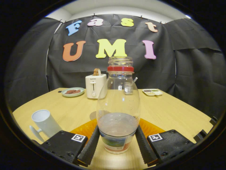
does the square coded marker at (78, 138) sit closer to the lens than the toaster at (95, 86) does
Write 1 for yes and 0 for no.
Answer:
1
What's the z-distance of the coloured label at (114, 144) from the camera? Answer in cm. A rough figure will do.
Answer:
9 cm
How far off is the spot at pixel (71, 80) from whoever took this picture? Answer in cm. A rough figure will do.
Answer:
78 cm
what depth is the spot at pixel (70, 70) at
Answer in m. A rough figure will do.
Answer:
0.77 m
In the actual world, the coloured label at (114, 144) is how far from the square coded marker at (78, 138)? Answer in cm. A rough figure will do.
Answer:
6 cm
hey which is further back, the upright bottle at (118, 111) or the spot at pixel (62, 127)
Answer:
the spot at pixel (62, 127)
